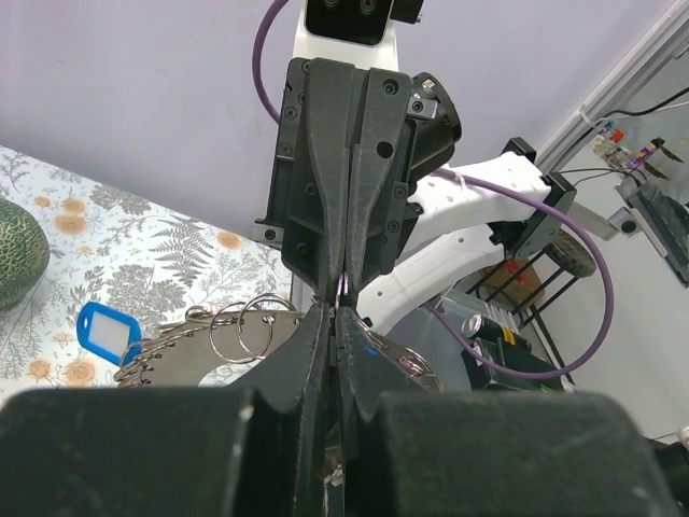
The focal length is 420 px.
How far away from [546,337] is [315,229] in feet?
8.889

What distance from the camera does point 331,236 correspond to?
0.160 meters

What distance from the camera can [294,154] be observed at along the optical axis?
213 mm

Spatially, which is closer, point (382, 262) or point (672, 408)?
point (382, 262)

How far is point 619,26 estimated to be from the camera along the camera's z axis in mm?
581

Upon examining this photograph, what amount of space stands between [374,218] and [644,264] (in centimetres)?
261.5

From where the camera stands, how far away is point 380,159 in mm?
187

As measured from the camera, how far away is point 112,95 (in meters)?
0.635

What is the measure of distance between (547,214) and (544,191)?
0.029 m

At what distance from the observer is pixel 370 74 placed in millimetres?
197

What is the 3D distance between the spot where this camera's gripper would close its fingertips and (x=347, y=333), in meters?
0.038

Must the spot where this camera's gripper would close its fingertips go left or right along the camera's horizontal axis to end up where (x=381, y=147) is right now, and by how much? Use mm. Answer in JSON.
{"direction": "right", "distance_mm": 22}

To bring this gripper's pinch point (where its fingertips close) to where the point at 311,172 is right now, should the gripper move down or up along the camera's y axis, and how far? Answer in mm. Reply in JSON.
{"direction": "up", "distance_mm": 62}

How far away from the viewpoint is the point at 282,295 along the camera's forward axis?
715 millimetres

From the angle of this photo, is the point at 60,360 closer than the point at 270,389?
No

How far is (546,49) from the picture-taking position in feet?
1.960

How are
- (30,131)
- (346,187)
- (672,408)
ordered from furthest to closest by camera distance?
(672,408) → (30,131) → (346,187)

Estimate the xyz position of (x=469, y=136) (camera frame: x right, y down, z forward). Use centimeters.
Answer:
(21.7, -20.4, 68.3)

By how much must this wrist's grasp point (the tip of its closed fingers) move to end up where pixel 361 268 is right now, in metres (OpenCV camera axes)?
(0.011, -0.016, 0.007)

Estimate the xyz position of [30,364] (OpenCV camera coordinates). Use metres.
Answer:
(-0.332, 0.111, 0.453)

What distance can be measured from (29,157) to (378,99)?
682 mm

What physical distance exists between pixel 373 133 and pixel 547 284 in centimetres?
242.5

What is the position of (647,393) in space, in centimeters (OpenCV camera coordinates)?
(148.8, 62.7, 199.3)

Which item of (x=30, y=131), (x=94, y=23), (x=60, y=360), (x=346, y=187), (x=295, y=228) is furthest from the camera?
(x=30, y=131)

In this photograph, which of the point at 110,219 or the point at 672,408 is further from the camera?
the point at 672,408

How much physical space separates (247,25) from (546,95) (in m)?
0.456

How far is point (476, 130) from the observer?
677 mm
